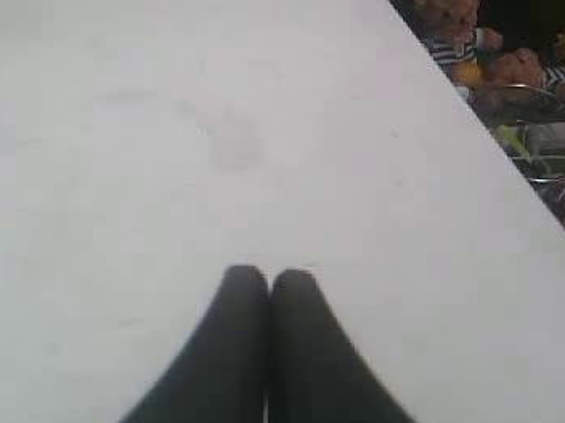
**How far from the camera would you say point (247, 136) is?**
15.8 inches

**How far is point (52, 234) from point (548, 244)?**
8.7 inches

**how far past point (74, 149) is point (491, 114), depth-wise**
49.4 inches

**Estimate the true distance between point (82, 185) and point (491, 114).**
54.6 inches

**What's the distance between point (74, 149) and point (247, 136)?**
3.4 inches

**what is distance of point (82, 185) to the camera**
14.2 inches

